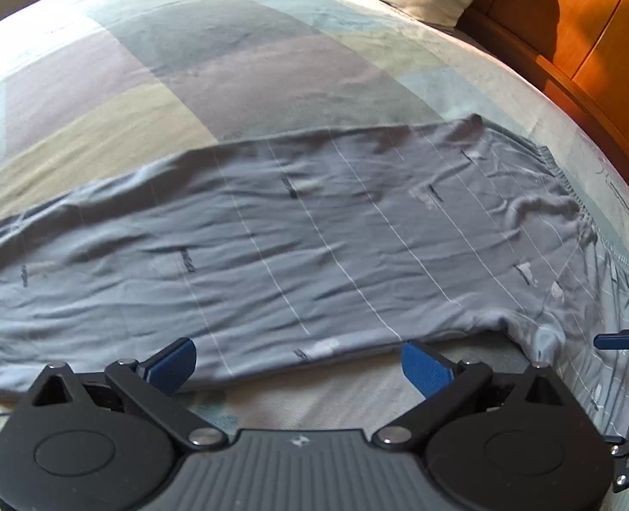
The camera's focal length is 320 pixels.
(1) From this vantage point, how far off is the surface at (376,178)?
Solution: 224 mm
(2) In this picture, how far from the camera is the patchwork bedsheet seen at (174,83)?
Solution: 248 mm
(3) Work out how far the surface at (237,313) is from the camera's viewpoint.
Solution: 161 mm
(4) Estimate the true distance between the surface at (237,313) and the surface at (376,178).
Solution: 134 mm
(5) Which sits closer to the camera, the surface at (130,115) or the surface at (234,449), in this frame?
Solution: the surface at (234,449)
(6) Estimate the distance between the camera and the surface at (63,218).
Solution: 166 mm
(7) Quick one: depth of the surface at (352,95)?
Solution: 275 mm
(8) Distance between the patchwork bedsheet seen at (174,83) and the surface at (130,115) please
Solution: 56 mm
